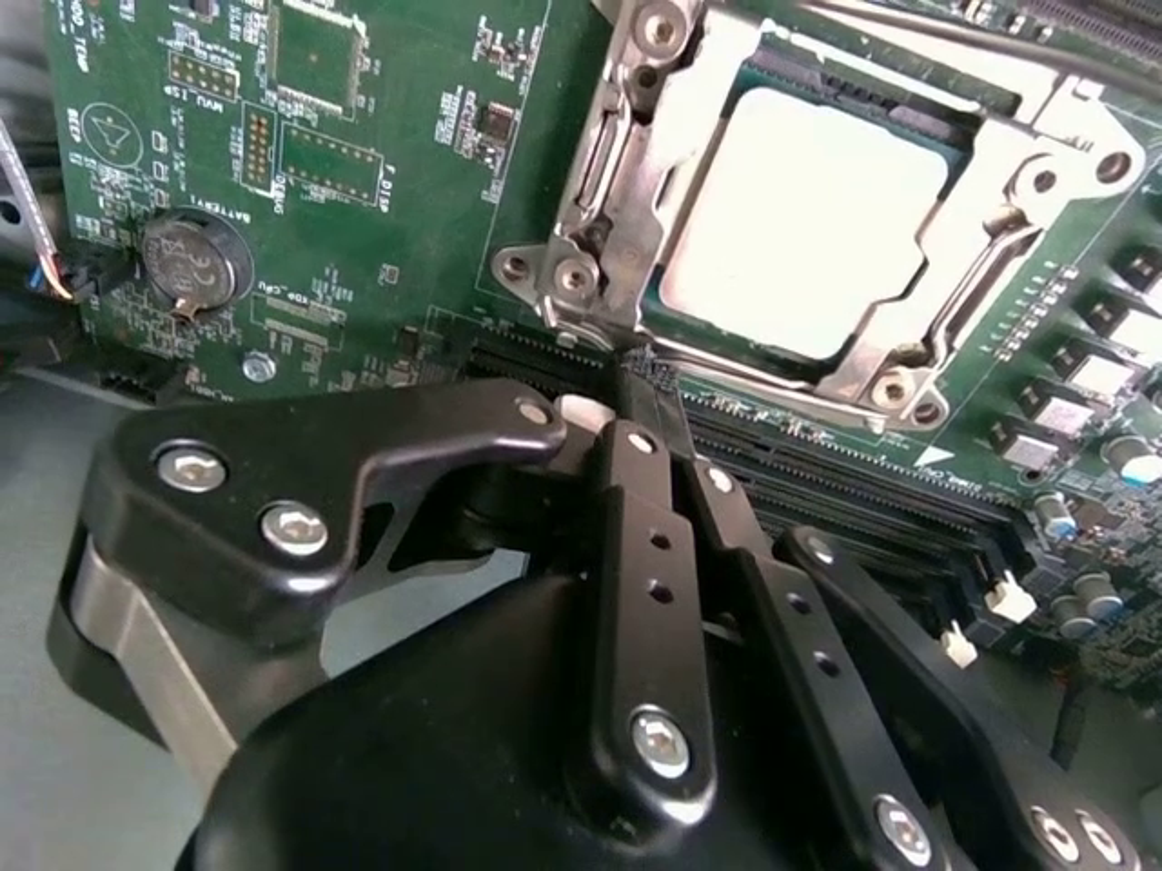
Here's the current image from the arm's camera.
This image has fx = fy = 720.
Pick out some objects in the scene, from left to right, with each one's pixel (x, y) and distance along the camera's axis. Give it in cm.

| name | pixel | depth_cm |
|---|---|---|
| green motherboard | [371, 162] | 14.0 |
| metal CPU socket bracket | [638, 249] | 13.5 |

